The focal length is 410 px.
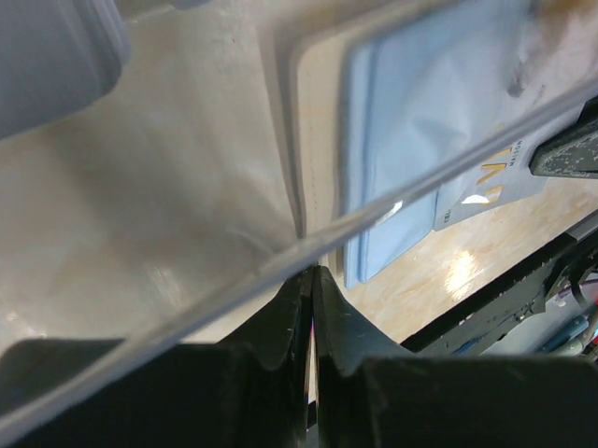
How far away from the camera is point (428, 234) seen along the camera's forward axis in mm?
189

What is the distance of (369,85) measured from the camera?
11.2 cm

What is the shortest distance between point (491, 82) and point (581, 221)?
280 mm

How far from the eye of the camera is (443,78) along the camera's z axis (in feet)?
0.42

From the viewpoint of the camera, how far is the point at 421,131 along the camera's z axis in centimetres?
13.8

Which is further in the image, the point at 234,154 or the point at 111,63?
the point at 234,154

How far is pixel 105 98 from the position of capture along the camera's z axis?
0.08m

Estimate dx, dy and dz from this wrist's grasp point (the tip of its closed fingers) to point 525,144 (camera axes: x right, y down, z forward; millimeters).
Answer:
(92, -53, 18)

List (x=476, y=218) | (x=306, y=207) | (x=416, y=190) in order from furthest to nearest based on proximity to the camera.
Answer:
(x=476, y=218) → (x=416, y=190) → (x=306, y=207)

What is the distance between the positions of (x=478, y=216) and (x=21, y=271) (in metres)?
0.20

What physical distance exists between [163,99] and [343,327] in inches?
2.39

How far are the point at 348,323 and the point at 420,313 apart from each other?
18.0 cm

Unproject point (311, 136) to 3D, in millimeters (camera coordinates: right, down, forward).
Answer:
(4, -24, 113)

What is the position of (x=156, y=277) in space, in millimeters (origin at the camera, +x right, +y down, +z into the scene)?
(-40, 15, 113)

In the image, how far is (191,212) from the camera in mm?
105

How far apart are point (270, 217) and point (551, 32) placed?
4.83 inches

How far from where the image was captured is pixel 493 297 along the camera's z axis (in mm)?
329

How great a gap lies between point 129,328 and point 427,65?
11.8 centimetres

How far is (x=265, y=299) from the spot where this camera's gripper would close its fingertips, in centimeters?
1.8

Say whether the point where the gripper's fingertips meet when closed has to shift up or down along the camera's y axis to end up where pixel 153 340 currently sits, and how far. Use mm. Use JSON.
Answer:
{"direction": "down", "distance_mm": 18}

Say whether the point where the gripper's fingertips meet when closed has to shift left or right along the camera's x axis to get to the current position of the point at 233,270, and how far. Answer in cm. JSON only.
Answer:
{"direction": "left", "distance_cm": 2.5}

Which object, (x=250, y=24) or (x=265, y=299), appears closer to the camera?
(x=250, y=24)

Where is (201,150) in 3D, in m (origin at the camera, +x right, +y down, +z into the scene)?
(-0.023, -0.017, 0.096)

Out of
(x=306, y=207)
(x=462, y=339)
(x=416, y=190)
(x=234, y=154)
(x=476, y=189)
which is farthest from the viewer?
(x=462, y=339)

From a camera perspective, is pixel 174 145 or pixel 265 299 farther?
pixel 265 299

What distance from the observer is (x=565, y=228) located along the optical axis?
0.32 metres

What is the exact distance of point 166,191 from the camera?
0.320 ft
